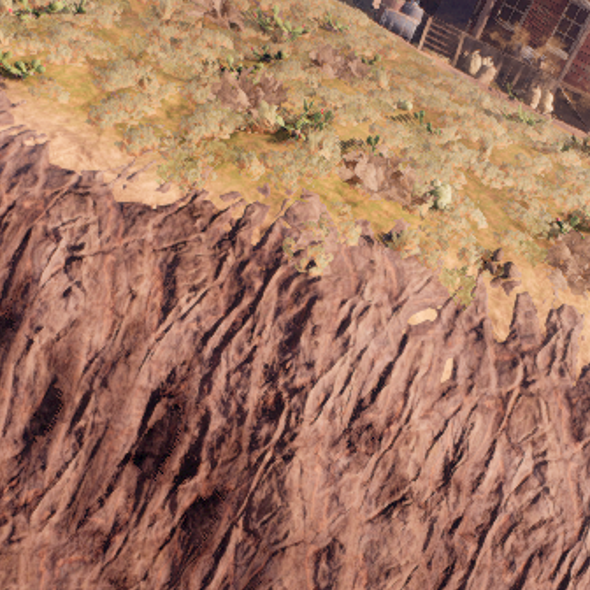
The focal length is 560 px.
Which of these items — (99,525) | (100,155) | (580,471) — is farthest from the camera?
(100,155)

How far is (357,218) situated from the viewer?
8.65m

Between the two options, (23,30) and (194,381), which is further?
(23,30)

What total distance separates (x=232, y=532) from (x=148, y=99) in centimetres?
723

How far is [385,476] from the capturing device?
7.07m

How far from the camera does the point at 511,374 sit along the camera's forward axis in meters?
7.47

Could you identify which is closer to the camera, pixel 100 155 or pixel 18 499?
pixel 18 499

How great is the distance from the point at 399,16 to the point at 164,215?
41.4 ft

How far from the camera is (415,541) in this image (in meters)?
6.88

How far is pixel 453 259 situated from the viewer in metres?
8.49

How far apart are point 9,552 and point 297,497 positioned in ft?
12.5

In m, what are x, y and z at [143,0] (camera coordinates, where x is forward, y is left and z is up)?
(13.84, 3.28, 6.40)

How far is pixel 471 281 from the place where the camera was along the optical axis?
811 cm

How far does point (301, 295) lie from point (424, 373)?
6.48 ft

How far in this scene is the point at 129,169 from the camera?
28.6 feet

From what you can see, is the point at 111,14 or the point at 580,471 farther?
the point at 111,14

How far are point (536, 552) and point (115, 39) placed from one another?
11.6 m

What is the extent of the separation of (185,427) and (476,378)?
156 inches

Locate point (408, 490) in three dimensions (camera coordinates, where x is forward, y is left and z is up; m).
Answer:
(7.01, -1.50, -2.59)

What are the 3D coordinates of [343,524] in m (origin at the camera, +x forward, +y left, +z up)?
(7.00, -0.65, -3.02)

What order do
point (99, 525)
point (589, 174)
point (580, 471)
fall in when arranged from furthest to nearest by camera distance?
point (589, 174) → point (99, 525) → point (580, 471)

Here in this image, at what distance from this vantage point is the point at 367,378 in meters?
7.35

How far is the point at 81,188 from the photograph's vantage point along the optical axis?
8227 millimetres
